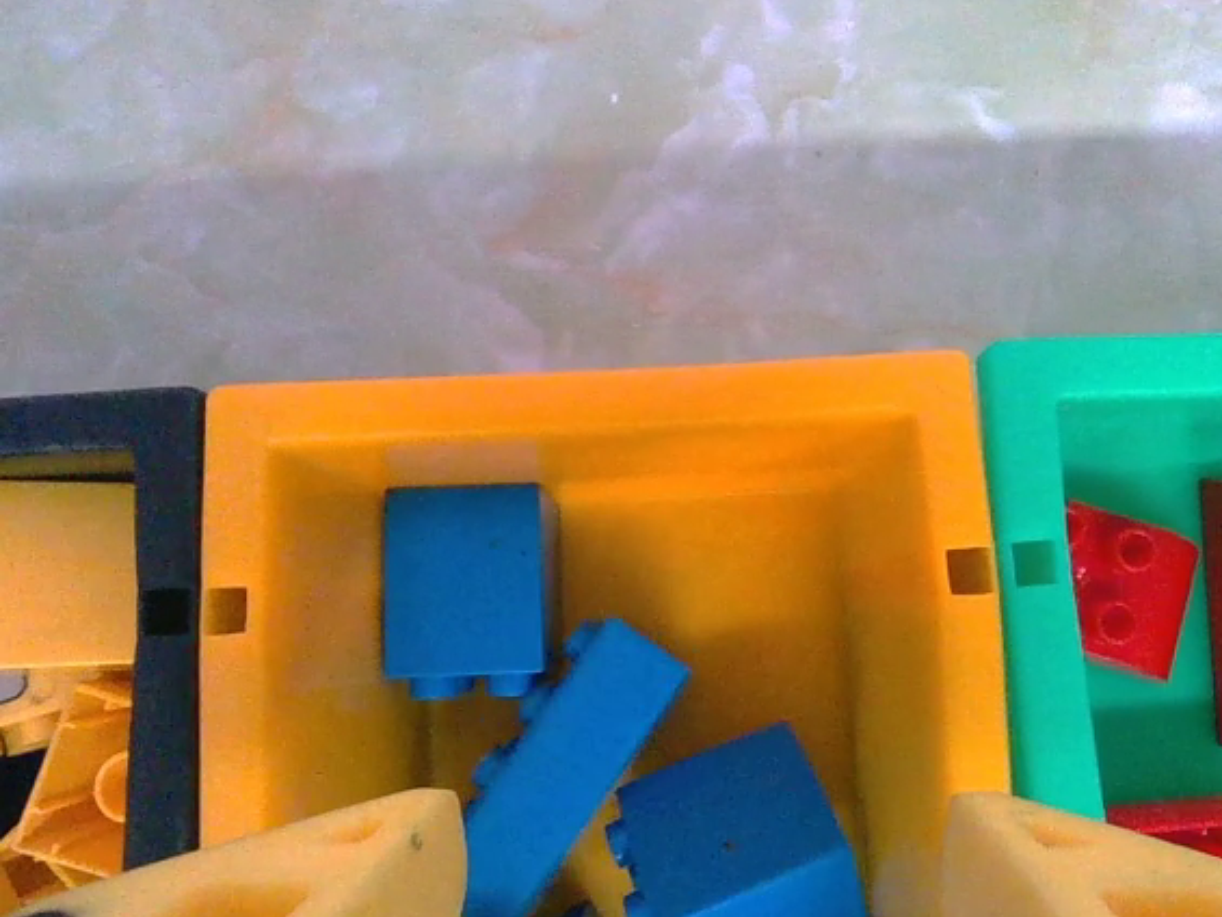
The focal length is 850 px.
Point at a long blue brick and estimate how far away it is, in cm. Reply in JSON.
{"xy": [567, 758], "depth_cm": 16.7}
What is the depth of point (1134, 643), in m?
0.185
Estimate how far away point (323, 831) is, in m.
0.078
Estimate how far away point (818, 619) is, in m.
0.202
